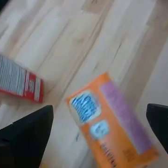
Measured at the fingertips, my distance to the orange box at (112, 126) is 13 millimeters.
